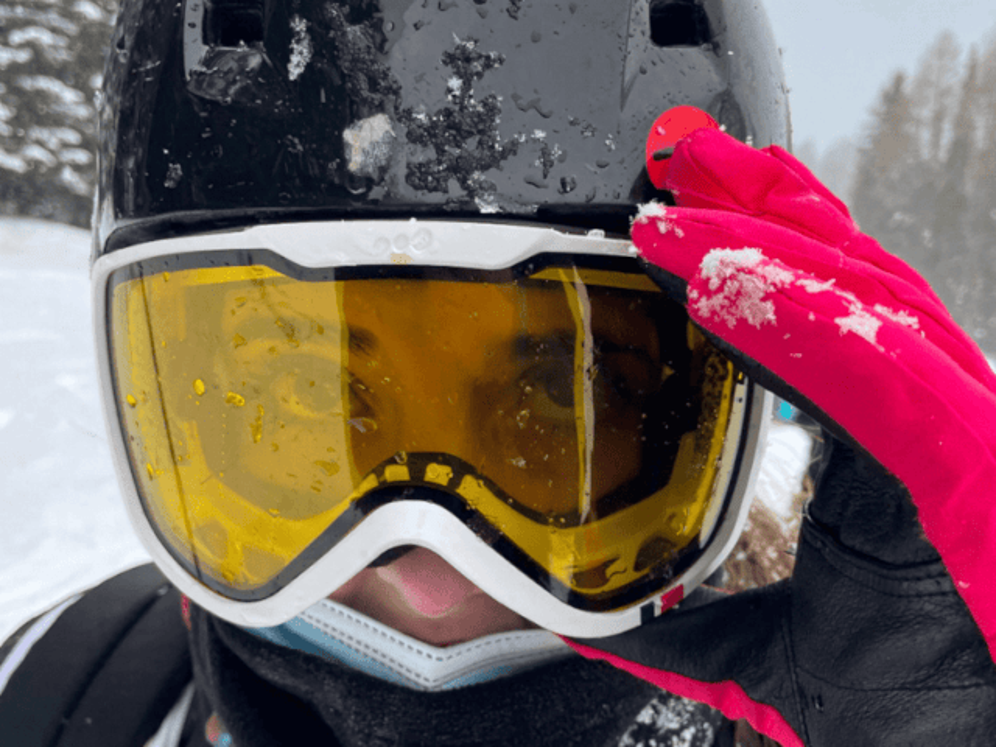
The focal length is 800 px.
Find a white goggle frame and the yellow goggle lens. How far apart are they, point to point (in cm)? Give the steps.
White goggle frame: at (417, 514), depth: about 21.0 cm
Yellow goggle lens: at (417, 408), depth: about 20.4 cm
Offset across the image: about 2.8 cm
Depth offset = 21.0 - 20.4 = 0.6 cm
Straight-line distance = sqrt(offset across the image^2 + depth offset^2) = sqrt(2.8^2 + 0.6^2) = 2.9 cm
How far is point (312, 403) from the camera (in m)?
0.205
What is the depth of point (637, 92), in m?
0.199
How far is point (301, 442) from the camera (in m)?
0.210
